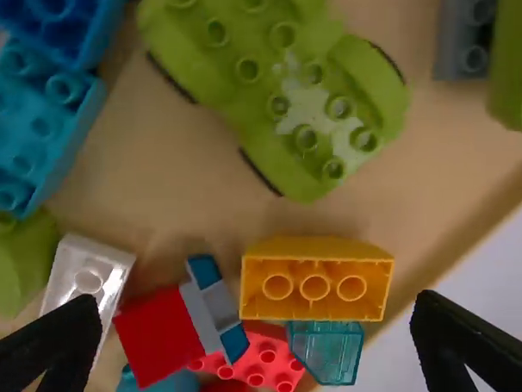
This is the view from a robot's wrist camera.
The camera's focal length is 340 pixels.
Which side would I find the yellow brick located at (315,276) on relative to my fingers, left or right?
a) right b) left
a) right
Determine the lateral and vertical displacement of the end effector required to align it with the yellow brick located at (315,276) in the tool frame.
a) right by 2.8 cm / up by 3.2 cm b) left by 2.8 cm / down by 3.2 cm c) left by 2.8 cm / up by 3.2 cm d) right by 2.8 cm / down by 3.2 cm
d) right by 2.8 cm / down by 3.2 cm
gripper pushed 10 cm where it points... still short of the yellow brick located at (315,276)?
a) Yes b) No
b) No
